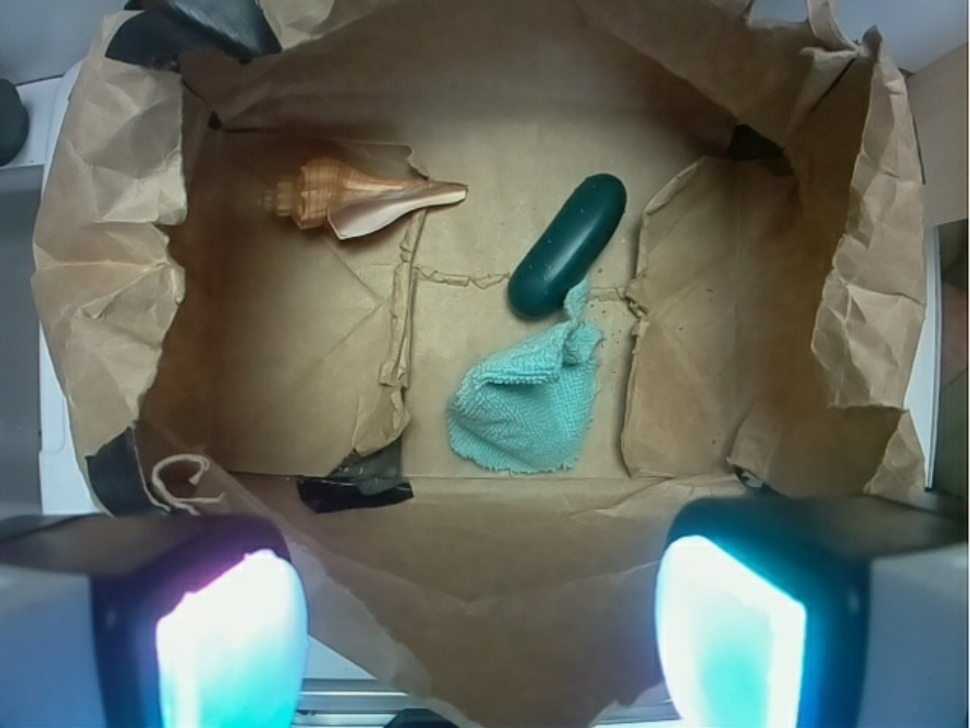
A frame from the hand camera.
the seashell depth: 7.7 in
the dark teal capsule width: 1.0 in
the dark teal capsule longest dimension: 2.8 in
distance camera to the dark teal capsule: 8.2 in
